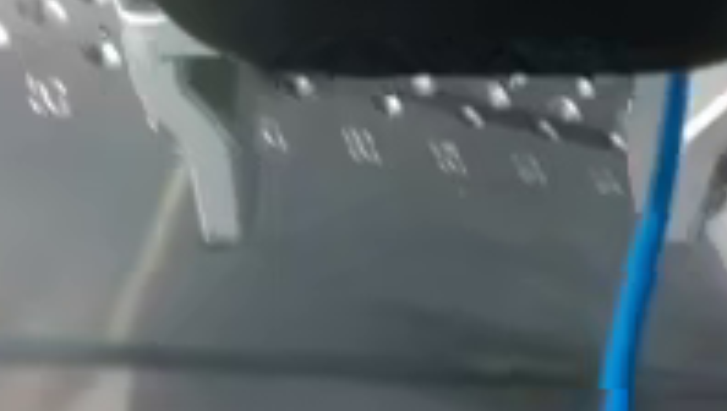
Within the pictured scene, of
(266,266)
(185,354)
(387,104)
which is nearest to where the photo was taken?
(185,354)

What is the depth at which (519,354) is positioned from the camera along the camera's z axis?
189 millimetres

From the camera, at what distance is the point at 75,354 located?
6.00 inches

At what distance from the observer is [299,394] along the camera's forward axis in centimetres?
16.3

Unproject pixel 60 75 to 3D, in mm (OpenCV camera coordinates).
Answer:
(-53, -23, 195)

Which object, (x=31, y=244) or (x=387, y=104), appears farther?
(x=387, y=104)

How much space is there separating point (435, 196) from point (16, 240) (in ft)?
0.27

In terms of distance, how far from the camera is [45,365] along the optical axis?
0.490ft

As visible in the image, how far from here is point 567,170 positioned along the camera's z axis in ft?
0.79

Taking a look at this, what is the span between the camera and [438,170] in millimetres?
220

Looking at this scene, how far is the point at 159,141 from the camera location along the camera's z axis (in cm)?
19.3

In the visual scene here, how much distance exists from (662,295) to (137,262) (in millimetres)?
105

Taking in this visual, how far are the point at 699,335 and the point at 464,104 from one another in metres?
0.07

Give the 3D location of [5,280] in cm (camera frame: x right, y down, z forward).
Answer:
(-5.0, 1.0, 15.7)

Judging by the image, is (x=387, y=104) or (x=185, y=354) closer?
(x=185, y=354)

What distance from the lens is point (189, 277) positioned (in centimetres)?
17.2

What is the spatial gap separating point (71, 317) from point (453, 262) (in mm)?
72

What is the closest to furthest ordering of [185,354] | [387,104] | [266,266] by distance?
[185,354] < [266,266] < [387,104]

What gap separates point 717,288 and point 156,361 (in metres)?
0.12

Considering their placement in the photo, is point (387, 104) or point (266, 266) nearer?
point (266, 266)

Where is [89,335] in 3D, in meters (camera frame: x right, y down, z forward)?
(-0.038, 0.018, 0.156)

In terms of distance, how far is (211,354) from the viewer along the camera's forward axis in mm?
162
